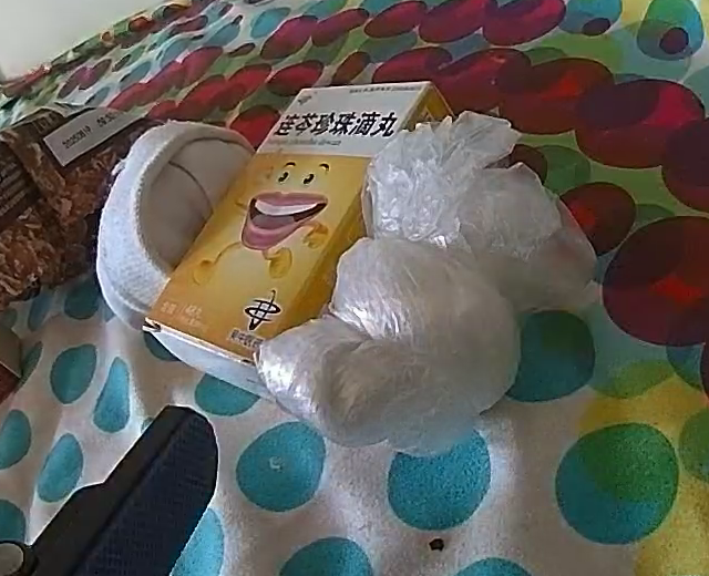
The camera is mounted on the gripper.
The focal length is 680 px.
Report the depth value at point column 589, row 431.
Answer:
Approximately 5.0 in.
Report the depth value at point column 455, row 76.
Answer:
Approximately 8.5 in.
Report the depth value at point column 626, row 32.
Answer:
Approximately 7.4 in.
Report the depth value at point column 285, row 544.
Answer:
Approximately 5.8 in.
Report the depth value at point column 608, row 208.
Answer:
Approximately 6.1 in.
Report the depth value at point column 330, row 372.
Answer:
Approximately 4.8 in.
